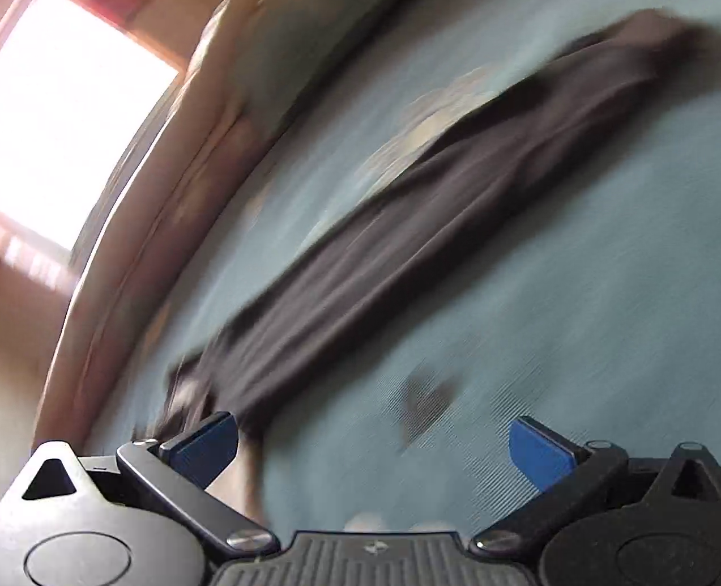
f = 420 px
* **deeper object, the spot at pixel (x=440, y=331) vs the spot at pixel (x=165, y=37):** spot at pixel (x=165, y=37)
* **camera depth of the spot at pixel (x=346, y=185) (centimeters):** 41
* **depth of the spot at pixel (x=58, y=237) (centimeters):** 230
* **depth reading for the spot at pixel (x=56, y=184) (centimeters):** 216
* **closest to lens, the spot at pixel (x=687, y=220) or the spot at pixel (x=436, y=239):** spot at pixel (x=687, y=220)
